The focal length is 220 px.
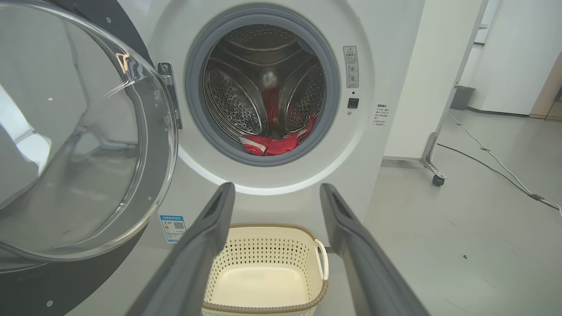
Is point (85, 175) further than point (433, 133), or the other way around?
point (433, 133)

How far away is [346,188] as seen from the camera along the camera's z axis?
556 millimetres

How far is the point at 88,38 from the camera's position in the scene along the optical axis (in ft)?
0.764

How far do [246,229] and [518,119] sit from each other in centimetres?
386.8

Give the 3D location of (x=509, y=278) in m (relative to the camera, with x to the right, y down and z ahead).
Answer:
(0.714, 0.336, 0.625)

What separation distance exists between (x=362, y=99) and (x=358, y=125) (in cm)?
5.8

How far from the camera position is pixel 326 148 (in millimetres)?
519

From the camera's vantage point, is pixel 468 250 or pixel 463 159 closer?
pixel 468 250

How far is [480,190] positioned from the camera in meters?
1.088

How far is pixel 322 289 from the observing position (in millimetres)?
427

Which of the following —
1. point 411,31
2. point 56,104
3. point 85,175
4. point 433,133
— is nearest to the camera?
point 56,104

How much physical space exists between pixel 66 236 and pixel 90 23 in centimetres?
24.3

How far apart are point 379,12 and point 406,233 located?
72.6 centimetres

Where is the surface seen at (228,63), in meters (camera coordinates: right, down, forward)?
(-0.178, -0.373, 0.743)

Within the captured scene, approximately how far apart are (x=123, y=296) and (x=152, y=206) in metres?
0.420

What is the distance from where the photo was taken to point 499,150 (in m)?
1.593

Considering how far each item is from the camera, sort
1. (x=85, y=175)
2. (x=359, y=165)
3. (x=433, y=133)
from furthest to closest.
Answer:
(x=433, y=133), (x=359, y=165), (x=85, y=175)

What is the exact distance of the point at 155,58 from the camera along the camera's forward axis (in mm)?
422

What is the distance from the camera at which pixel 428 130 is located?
111.7 cm

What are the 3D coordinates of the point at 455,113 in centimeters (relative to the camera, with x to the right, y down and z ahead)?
(222.0, -73.3, 264.2)

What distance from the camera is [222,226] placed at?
0.286 ft

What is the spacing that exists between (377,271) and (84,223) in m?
0.355

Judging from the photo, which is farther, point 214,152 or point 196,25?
point 214,152
